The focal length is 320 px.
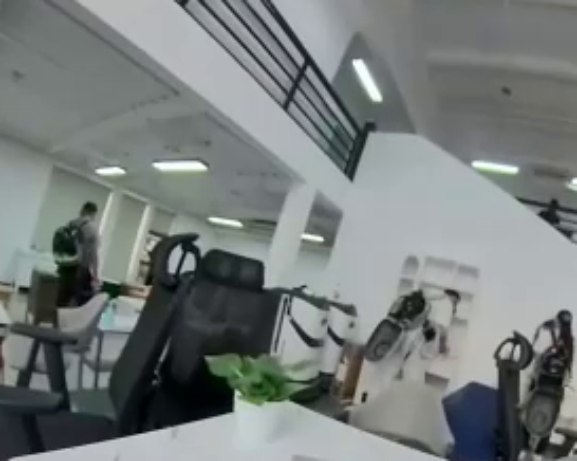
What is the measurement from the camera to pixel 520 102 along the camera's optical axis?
15.701ft

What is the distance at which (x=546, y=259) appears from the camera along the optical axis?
2.773 m

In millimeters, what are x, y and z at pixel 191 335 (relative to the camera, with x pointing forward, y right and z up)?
(1606, -501, -490)

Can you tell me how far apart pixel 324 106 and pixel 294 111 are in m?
0.517

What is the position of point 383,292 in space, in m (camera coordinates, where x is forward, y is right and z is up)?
(3.585, 1.077, -0.706)

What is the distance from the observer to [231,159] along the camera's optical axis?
461.6 cm

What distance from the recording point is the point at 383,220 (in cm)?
396.5

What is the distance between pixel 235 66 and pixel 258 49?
0.595m

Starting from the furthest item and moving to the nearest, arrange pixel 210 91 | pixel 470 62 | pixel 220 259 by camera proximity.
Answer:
pixel 470 62 > pixel 210 91 > pixel 220 259

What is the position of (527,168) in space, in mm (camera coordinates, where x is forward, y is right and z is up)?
(5867, 5011, 1694)

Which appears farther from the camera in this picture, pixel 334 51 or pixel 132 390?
pixel 334 51

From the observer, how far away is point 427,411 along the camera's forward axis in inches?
44.61

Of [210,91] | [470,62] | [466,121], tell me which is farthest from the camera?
[466,121]

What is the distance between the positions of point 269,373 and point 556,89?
6.237 metres

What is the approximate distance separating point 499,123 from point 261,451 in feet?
22.476

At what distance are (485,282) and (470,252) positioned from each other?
15.57 inches

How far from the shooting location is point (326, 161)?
13.305 ft

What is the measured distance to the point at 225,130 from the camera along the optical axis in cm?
389.6

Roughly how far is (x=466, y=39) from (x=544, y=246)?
367.3 cm

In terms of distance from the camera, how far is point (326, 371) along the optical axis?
317.7cm

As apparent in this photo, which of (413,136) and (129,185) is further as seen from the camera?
(129,185)

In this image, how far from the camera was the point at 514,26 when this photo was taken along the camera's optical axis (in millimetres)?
3827

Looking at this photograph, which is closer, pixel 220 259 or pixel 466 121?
pixel 220 259
